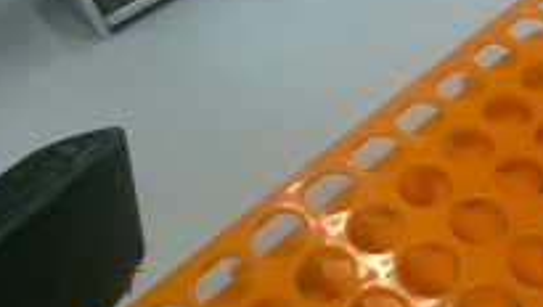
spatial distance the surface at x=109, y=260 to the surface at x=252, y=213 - 11.1cm
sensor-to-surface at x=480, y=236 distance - 17.2cm
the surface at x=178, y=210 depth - 27.5cm
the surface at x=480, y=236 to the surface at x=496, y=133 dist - 4.0cm
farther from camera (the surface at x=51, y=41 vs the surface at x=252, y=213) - The surface at x=51, y=41
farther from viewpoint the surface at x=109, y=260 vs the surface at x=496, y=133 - The surface at x=496, y=133
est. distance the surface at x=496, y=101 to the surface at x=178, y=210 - 15.0cm
